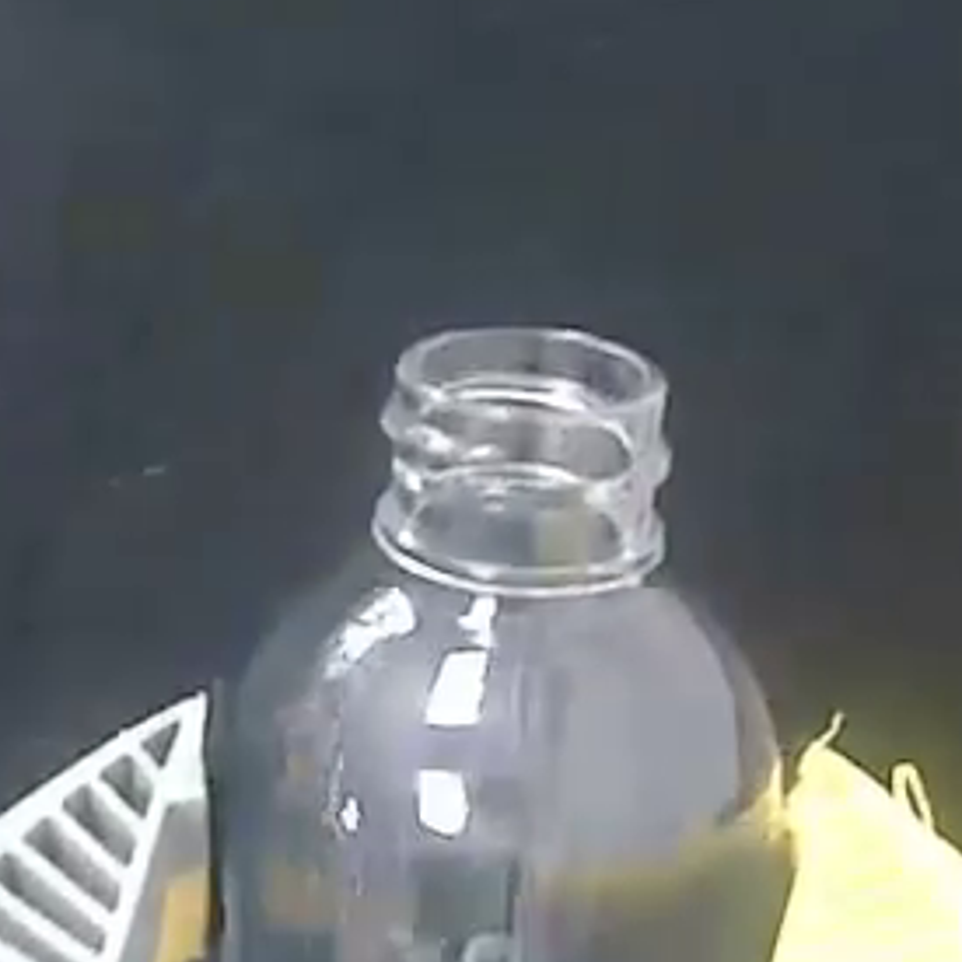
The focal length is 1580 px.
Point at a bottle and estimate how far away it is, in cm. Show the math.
Location: (505, 862)
Opposite edges: (217, 858), (780, 844)
Size in the image = √((780 - 217)² + (858 - 844)²) = 563 px
Actual size ≈ 4.2 cm
Distance = focal length × actual size / size in the image = 1580 × 4.2 / 563 = 11.8 cm
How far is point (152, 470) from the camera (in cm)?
26.1
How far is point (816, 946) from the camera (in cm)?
10.4
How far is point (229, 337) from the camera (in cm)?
27.3
